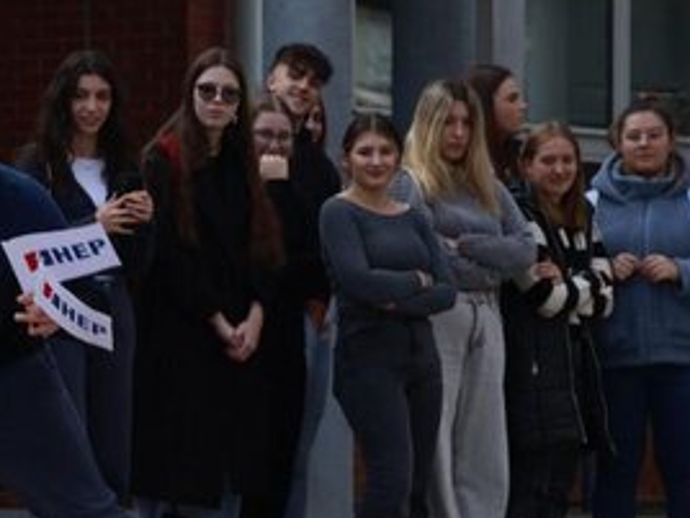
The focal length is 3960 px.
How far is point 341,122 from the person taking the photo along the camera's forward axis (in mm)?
16783

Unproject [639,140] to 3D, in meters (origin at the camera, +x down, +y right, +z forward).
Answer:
(-0.44, 1.11, 14.96)

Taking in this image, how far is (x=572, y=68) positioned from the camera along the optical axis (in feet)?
80.6

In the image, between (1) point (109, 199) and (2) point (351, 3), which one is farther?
(2) point (351, 3)

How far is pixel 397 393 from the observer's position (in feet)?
44.8

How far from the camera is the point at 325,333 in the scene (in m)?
14.6

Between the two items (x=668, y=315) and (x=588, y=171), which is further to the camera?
(x=588, y=171)

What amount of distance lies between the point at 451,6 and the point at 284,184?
4.11 m

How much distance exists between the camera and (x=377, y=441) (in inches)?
538

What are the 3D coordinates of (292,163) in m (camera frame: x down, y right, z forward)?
(-0.34, -0.19, 14.32)

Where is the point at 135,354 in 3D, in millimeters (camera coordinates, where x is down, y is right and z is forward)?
(334, -736, 13883)

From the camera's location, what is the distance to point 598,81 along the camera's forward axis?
24799 mm

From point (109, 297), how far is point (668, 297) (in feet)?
8.01

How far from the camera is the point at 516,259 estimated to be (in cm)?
1408

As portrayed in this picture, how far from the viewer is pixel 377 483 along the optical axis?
44.8 feet

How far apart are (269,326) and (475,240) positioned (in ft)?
2.59

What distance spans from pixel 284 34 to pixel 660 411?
278 centimetres

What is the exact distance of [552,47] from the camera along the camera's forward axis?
2437cm

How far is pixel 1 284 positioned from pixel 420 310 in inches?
160

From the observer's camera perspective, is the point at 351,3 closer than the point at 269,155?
No

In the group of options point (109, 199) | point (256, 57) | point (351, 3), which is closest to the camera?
point (109, 199)

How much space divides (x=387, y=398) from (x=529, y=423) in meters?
0.98

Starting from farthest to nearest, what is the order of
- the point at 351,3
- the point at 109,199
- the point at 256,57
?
the point at 256,57, the point at 351,3, the point at 109,199
